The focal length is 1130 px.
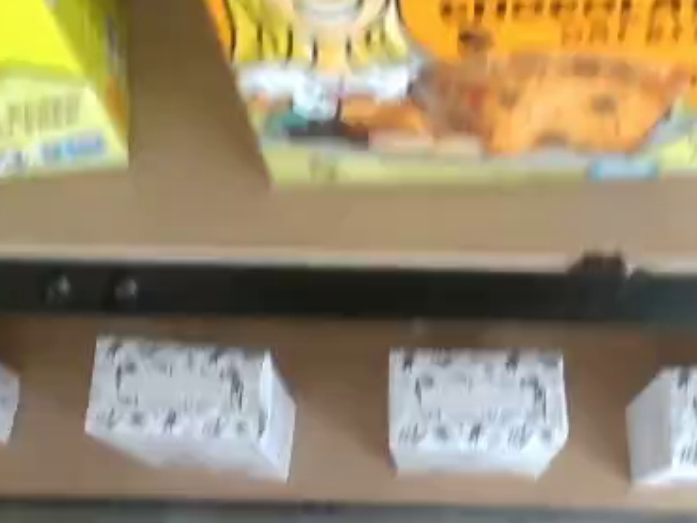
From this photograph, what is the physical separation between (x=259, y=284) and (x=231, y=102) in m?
0.06

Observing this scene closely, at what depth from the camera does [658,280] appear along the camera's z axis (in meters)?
0.34

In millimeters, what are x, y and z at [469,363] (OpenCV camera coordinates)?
(85, 72, 798)

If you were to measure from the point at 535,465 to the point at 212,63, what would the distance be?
58.2 cm

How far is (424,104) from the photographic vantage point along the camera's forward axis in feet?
0.90

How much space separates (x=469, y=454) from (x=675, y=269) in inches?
19.24

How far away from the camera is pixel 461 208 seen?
324 millimetres

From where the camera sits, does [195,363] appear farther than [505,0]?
Yes

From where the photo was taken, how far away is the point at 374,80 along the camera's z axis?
10.36 inches

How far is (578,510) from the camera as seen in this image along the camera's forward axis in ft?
3.25

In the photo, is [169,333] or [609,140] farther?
[169,333]

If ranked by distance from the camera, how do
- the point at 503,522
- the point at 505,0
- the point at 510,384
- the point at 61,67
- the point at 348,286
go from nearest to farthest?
the point at 505,0 → the point at 61,67 → the point at 348,286 → the point at 510,384 → the point at 503,522

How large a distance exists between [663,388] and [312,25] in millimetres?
617

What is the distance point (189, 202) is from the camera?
1.088ft

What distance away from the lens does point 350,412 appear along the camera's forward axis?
0.96 metres

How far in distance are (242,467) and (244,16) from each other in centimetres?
69.3

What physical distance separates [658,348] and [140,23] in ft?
2.33

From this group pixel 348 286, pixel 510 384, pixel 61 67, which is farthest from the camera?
pixel 510 384

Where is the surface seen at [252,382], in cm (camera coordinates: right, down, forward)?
(-6.7, 8.4, 79.7)

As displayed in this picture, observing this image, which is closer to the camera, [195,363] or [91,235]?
[91,235]

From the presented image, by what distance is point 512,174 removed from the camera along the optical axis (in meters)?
0.32

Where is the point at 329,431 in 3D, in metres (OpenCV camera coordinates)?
(-0.016, 0.144, 0.958)

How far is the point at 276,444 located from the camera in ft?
2.86
